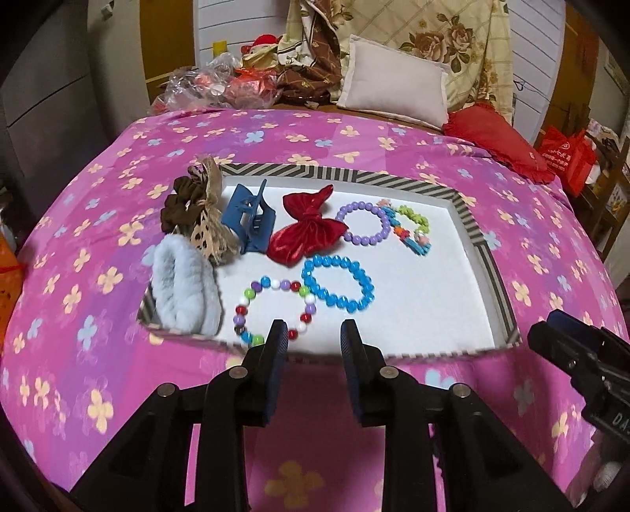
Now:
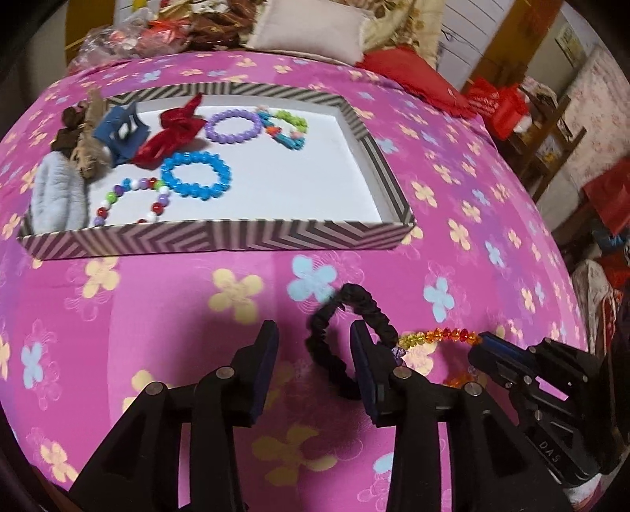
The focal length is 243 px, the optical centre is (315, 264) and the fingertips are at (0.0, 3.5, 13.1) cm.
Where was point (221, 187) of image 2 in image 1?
[366, 301]
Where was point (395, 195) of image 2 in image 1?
[505, 311]
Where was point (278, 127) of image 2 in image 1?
[406, 230]
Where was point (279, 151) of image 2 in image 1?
[409, 258]
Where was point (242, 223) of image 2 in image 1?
[402, 357]
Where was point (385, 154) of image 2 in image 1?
[495, 259]
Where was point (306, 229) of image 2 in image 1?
[446, 358]
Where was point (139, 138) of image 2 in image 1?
[267, 224]
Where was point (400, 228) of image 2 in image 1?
[510, 348]
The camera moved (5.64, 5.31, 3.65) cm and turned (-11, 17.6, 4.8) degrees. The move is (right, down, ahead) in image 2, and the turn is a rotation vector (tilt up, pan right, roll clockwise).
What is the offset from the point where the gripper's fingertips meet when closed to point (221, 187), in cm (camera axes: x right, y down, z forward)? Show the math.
Match in image 1: (366, 301)
Lens distortion: too large to triangulate
Depth ≈ 17.8 cm
Right of the camera ≈ -7.6 cm
Down from the camera ≈ -6.2 cm
Offset = (right, down, depth) - fingertips = (-7.6, -6.2, 17.8) - (0.0, 3.5, 13.1) = (-7.6, -9.7, 4.7) cm
Between the fingers? no
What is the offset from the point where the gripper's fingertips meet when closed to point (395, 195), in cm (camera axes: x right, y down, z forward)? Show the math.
Match in image 1: (505, 311)
Lens distortion: too large to triangulate
Depth ≈ 19.6 cm
Right of the camera ≈ 6.9 cm
Down from the camera ≈ -5.9 cm
Offset = (right, down, depth) - fingertips = (6.9, -5.9, 19.6) - (0.0, 3.5, 13.1) = (6.9, -9.4, 6.5) cm
Between the fingers? no
